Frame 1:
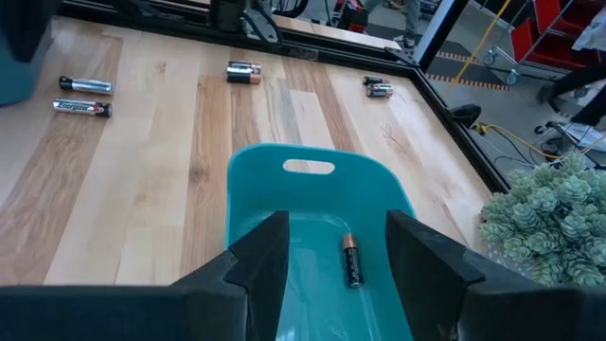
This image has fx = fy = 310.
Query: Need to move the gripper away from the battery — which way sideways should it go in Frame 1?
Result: right
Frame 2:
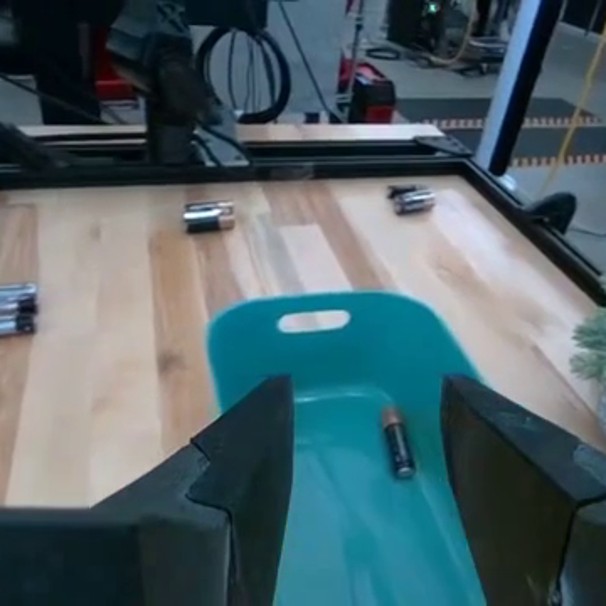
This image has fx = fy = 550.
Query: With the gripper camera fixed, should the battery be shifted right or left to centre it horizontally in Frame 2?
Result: right
